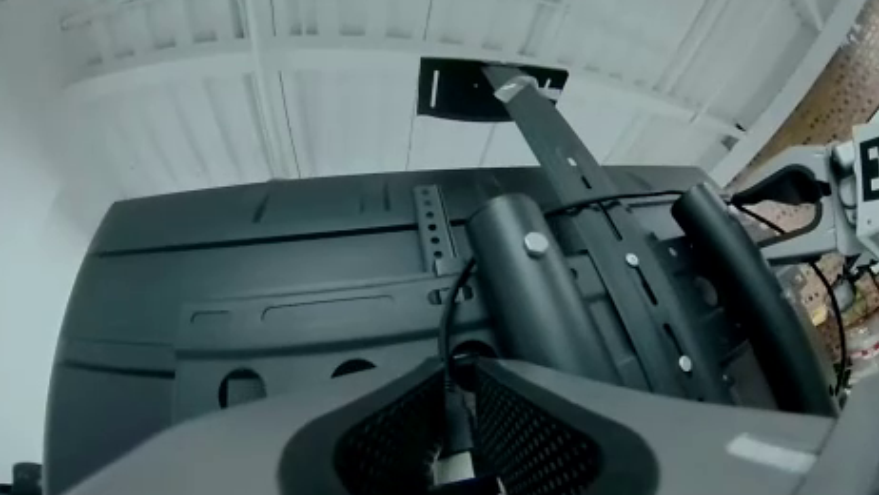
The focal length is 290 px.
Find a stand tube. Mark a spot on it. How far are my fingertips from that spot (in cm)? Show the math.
Where the fingertips would meet: at (482, 352), depth ≈ 11.0 cm
Stand tube: at (522, 284), depth ≈ 14.1 cm
Forward = object depth − fingertip depth = 14.1 − 11.0 = 3.1 cm
Right of the fingertips ≈ 2.2 cm
Down from the fingertips ≈ -2.1 cm
Distance = √(forward² + right² + down²) = √(3.1² + 2.2² + (-2.1)²) = 4.3 cm
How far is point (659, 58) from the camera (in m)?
1.680
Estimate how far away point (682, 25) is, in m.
1.478
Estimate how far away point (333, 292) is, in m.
0.172
